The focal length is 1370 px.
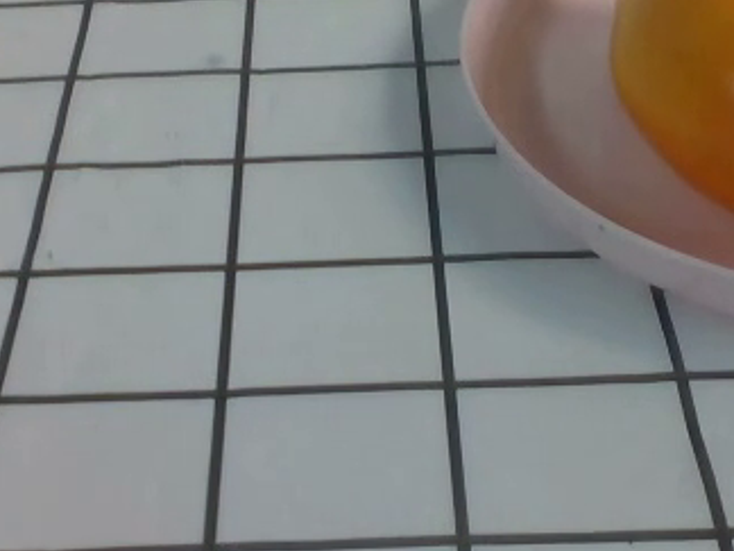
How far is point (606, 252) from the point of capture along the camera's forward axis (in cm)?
30.7

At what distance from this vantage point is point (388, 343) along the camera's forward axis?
0.994 feet

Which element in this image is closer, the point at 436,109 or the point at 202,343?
the point at 202,343

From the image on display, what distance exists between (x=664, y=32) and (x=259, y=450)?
12.7 centimetres

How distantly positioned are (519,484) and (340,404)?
0.042 metres

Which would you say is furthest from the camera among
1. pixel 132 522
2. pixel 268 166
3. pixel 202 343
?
pixel 268 166

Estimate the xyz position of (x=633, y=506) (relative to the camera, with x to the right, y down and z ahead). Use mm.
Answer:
(52, 45, 268)

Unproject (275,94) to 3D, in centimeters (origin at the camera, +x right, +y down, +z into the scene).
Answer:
(-2.5, -5.0, 37.5)

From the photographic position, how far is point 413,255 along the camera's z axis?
324 millimetres

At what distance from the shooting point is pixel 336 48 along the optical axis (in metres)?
0.390

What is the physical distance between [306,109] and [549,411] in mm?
123

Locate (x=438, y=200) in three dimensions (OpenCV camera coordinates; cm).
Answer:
(1.8, -1.8, 33.8)

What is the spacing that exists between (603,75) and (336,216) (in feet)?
0.291

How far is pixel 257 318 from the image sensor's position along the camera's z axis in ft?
1.018

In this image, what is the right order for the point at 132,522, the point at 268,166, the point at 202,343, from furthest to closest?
the point at 268,166, the point at 202,343, the point at 132,522

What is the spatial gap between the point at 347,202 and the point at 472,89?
0.135ft

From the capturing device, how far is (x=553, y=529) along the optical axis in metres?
0.264

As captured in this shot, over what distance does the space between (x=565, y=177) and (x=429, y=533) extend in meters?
0.111

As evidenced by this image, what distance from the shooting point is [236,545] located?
0.866 ft

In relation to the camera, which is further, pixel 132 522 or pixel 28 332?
pixel 28 332

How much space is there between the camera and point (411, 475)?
275 mm

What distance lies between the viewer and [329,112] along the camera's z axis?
36.8 cm

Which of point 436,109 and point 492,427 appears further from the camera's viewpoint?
point 436,109
